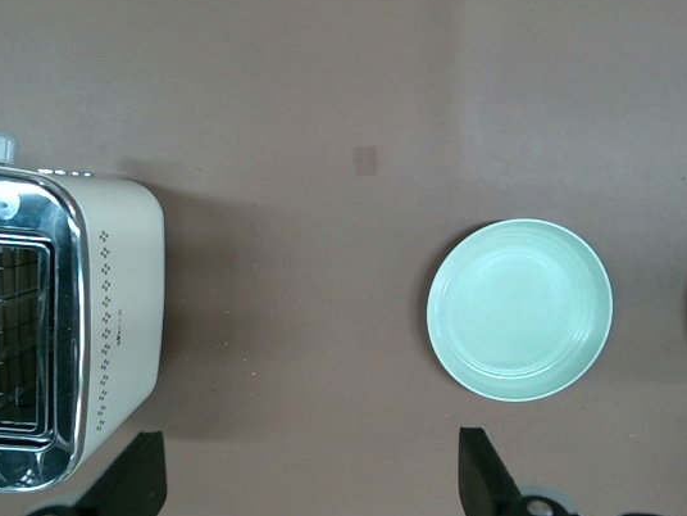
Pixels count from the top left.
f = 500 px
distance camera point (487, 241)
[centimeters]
approx. 52.7 centimeters
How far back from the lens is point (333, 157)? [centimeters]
approx. 52.7 centimeters
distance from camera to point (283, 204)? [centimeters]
approx. 53.4 centimeters
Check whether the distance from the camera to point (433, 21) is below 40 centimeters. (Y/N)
N
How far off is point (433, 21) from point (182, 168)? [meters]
approx. 0.305 meters
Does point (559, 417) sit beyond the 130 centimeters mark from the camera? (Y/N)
N
